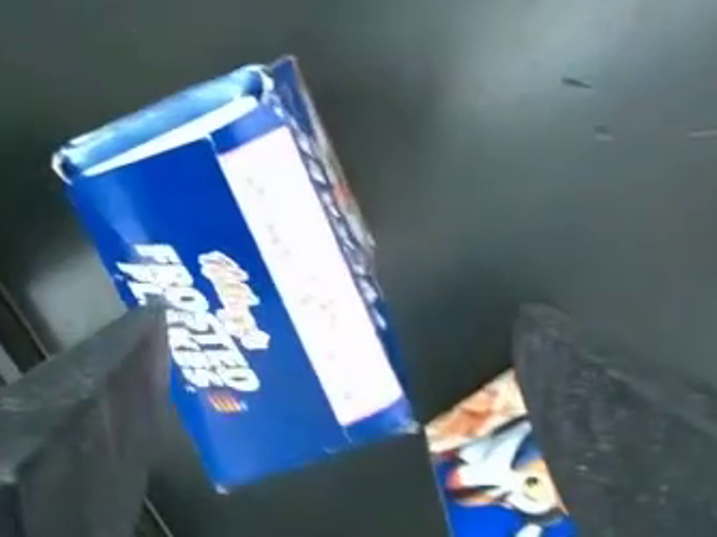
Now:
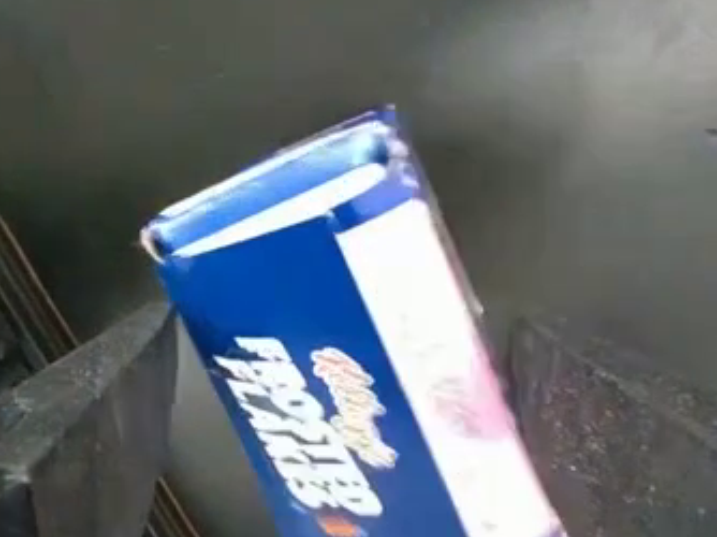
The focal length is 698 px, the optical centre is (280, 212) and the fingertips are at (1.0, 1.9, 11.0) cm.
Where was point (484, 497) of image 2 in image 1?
[343, 372]
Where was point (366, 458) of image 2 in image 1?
[245, 343]
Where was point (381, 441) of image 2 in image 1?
[256, 327]
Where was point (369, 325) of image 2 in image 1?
[246, 231]
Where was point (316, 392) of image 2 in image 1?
[203, 289]
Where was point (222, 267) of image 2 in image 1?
[120, 184]
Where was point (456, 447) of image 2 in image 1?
[321, 333]
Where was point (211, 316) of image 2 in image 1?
[113, 228]
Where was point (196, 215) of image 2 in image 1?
[100, 142]
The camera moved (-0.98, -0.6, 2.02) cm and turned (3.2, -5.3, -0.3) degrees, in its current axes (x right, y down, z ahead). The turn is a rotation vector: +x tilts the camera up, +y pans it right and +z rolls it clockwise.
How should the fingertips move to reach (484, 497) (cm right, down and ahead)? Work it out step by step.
Same point in image 1: (343, 372)
Lens distortion: small
Without the rotation = (343, 372) rotated by (-3.2, 5.3, 0.3) degrees = (409, 416)
Shift in y = 416 - 497 = -81 px
Pixels from centre = 416 - 212 = 204 px
Depth = (focal length * move down - pixels from centre * move ahead) / shift = (698 * (-0.6) - 204 * 2.02) / (-81) = (-418.8 - 412.08) / (-81) = -830.88 / (-81) = 10.3 cm
Right of the camera = (x - centre x) * depth / focal length = (484 - 280) * 10.3 / 698 = 3.0 cm
Down from the camera = (y - centre y) * depth / focal length = (497 - 212) * 10.3 / 698 = 4.2 cm
Offset = (right, down, depth) - fingertips = (3.0, 4.2, 10.3) - (1.0, 1.9, 11.0) = (2.0, 2.3, -0.7) cm
Between the fingers? no
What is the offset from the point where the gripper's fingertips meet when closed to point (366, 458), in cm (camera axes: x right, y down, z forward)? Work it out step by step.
Same point in image 1: (245, 343)
Lens distortion: small
Without the rotation = (245, 343) rotated by (-3.2, 5.3, 0.3) degrees = (309, 384)
Shift in y = 384 - 458 = -74 px
Pixels from centre = 384 - 212 = 172 px
Depth = (focal length * move down - pixels from centre * move ahead) / shift = (698 * (-0.6) - 172 * 2.02) / (-74) = (-418.8 - 347.44) / (-74) = -766.24 / (-74) = 10.4 cm
Right of the camera = (x - centre x) * depth / focal length = (366 - 280) * 10.4 / 698 = 1.3 cm
Down from the camera = (y - centre y) * depth / focal length = (458 - 212) * 10.4 / 698 = 3.7 cm
Offset = (right, down, depth) - fingertips = (1.3, 3.7, 10.4) - (1.0, 1.9, 11.0) = (0.3, 1.8, -0.6) cm
Between the fingers? maybe
